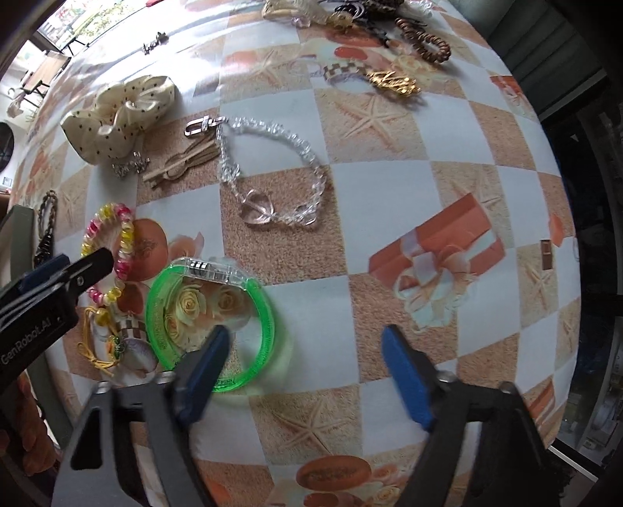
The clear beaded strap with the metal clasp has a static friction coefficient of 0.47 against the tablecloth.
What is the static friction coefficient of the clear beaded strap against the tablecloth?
0.47
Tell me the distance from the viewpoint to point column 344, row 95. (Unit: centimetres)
Approximately 13.2 cm.
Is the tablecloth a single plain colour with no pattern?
No, it's patterned
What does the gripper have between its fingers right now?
The gripper isn't holding or touching anything.
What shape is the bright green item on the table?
A round ring
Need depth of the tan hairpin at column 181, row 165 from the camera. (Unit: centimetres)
Approximately 13.2 cm.
